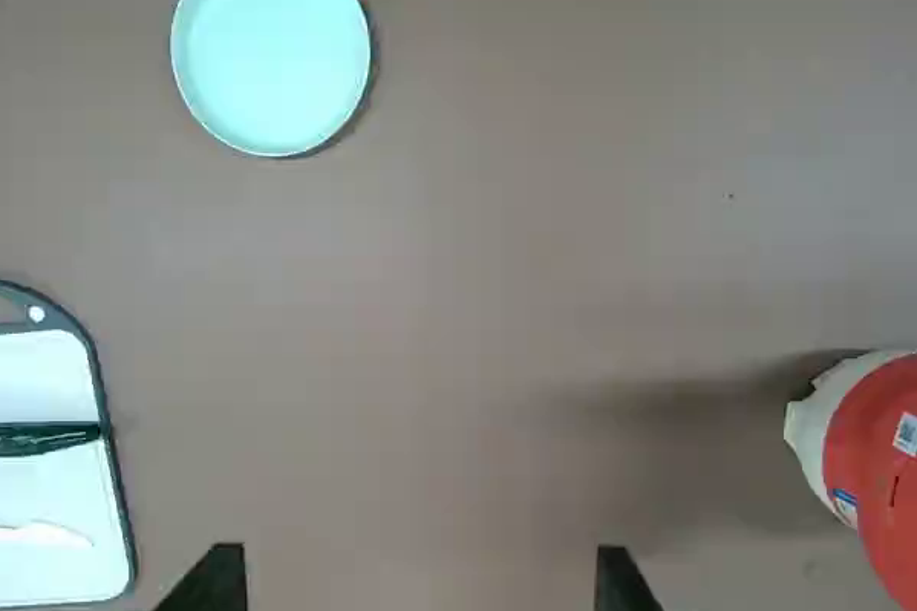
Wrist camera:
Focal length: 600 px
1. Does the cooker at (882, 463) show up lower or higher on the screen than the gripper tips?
higher
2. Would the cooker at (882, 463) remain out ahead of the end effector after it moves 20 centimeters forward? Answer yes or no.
yes
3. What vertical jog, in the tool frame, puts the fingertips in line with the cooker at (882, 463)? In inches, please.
down by 2.4
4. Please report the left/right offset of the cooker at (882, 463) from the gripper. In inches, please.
right by 12.7
